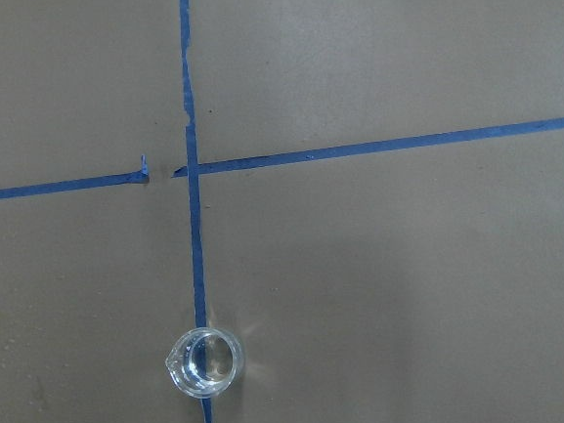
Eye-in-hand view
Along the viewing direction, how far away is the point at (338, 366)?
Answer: 0.382 meters
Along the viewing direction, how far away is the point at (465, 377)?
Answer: 0.373 meters
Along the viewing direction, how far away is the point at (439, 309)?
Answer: 0.386 meters
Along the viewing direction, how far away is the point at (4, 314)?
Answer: 0.412 meters
